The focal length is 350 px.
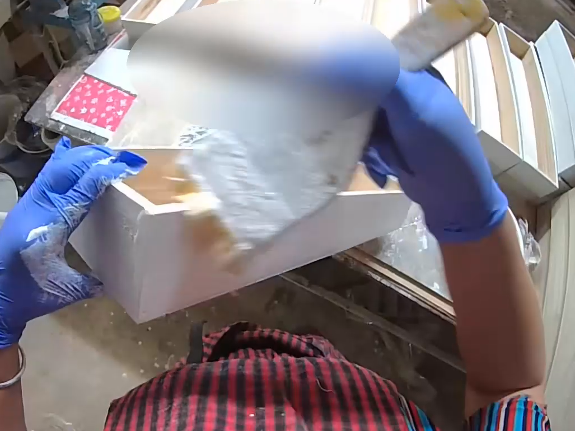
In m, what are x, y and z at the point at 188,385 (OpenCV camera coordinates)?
(-0.073, 0.131, 0.235)

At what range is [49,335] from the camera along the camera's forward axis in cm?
99.5

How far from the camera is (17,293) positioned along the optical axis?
0.17 m

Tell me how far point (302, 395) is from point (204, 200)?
162 millimetres

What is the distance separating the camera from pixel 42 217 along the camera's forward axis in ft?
0.55

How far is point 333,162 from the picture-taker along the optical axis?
0.18 metres

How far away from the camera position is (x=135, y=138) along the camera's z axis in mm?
699

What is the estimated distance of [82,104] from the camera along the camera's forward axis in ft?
2.38

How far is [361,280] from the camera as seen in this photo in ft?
3.86

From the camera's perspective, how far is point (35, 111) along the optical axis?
0.71 meters

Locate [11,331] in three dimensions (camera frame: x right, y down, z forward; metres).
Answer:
(-0.191, 0.078, 0.174)

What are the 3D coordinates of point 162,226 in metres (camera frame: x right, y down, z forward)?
(-0.065, 0.005, 0.174)

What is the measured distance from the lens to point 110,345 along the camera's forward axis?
1100 millimetres
